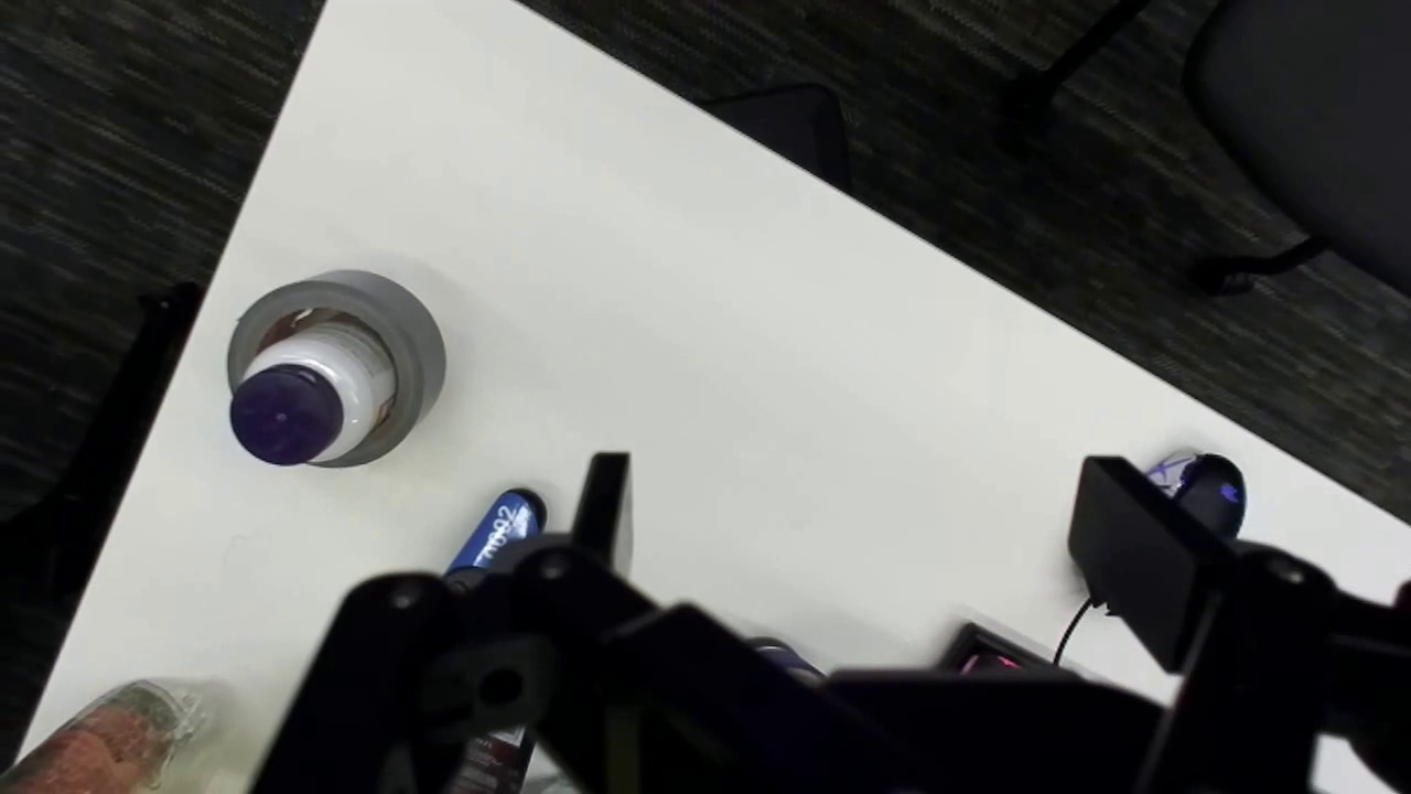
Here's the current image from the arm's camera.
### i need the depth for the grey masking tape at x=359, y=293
43.6 centimeters

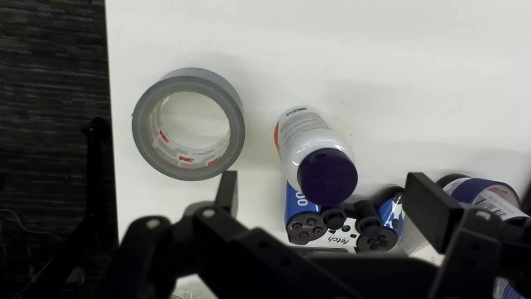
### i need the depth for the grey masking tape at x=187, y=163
30.7 centimeters

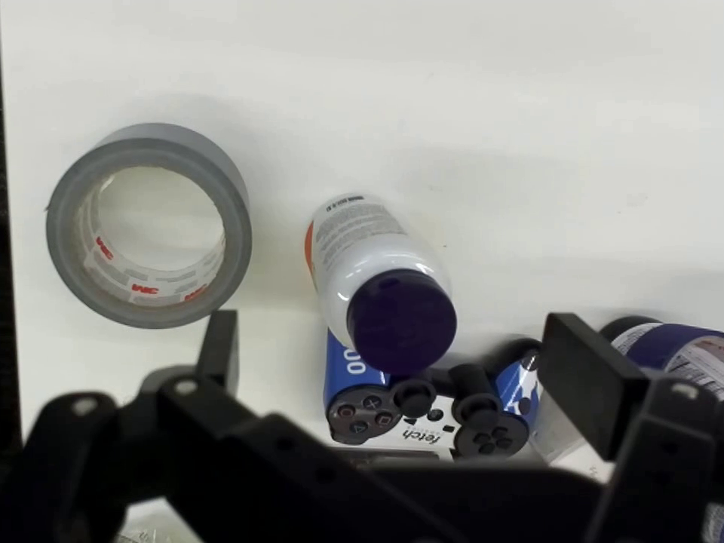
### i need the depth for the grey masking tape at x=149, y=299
30.6 centimeters

